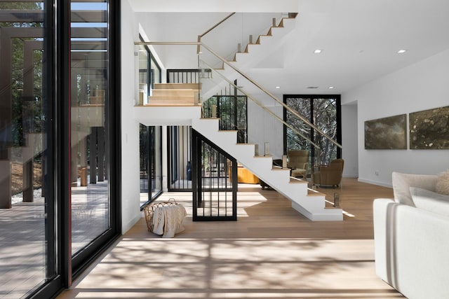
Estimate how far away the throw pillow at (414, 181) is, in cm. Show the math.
Edges: (392, 188), (435, 188)
Actual size ~ 36.9 cm
Size in the image = 435 - 392 = 43 px
Focal length ~ 310 px
Depth = focal length * actual size / size in the image = 310 * 36.9 / 43 = 266.0 cm
